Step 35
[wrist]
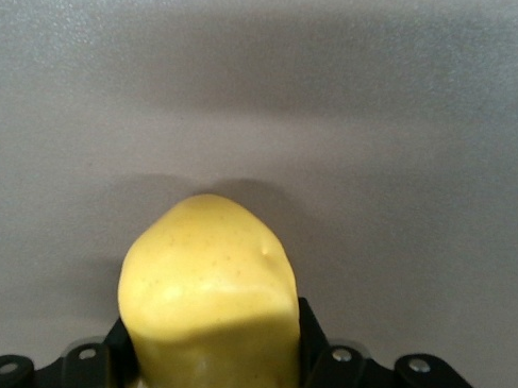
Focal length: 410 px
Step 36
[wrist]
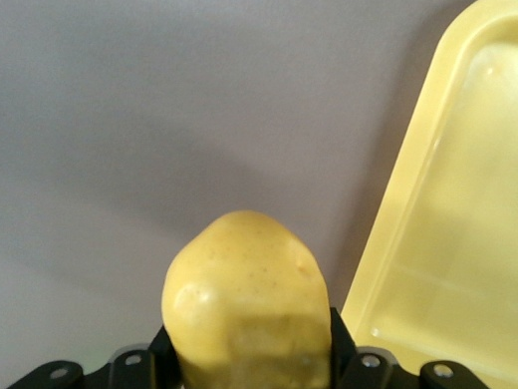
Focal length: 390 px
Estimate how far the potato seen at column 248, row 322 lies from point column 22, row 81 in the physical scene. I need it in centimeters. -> 28.8
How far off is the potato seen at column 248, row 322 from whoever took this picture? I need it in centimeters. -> 11.3
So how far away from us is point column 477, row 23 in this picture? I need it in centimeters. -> 19.2
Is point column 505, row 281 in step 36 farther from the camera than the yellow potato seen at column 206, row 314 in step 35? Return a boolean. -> true
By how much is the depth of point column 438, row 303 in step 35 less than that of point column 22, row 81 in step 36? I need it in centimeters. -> 14.4
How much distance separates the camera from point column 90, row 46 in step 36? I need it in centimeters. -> 27.7
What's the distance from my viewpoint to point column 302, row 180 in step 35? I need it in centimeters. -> 14.2
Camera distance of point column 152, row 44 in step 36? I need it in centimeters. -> 26.3
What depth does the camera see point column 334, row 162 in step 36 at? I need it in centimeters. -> 25.2
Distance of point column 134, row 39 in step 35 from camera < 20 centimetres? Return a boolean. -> true
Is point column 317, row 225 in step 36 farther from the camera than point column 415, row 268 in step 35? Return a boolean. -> true
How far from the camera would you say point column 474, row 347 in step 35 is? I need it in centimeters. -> 16.8
